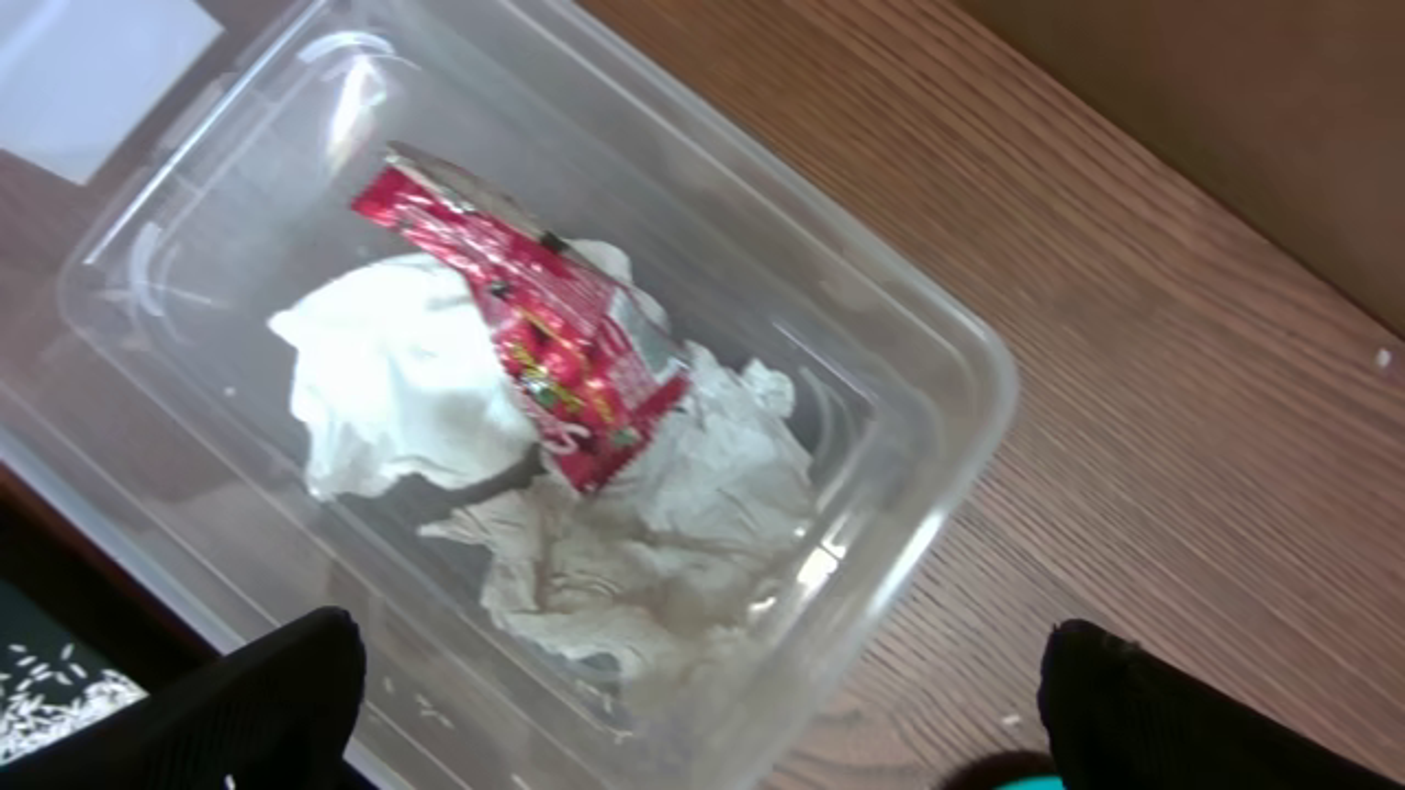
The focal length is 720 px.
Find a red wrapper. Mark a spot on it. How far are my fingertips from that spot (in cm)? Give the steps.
Where the fingertips would meet: at (697, 649), depth ≈ 9.5 cm
Red wrapper: at (593, 360), depth ≈ 24.9 cm
Forward = object depth - fingertip depth = 24.9 - 9.5 = 15.4 cm
Right of the fingertips ≈ -3.8 cm
Down from the fingertips ≈ -4.6 cm
Distance = sqrt(forward^2 + right^2 + down^2) = sqrt(15.4^2 + (-3.8)^2 + (-4.6)^2) = 16.5 cm
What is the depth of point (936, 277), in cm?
29.5
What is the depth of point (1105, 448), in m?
0.287
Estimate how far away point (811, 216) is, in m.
0.190
